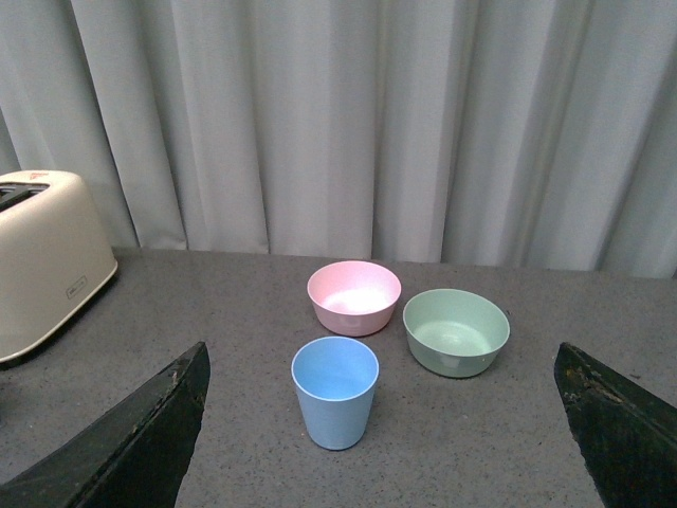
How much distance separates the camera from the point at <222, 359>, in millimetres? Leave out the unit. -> 489
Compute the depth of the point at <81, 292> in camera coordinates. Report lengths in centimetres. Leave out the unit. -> 56.0
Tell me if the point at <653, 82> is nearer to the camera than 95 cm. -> yep
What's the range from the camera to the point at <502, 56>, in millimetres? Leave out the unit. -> 544
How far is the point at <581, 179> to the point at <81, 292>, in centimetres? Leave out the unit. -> 71.9
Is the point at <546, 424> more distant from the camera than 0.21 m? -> yep
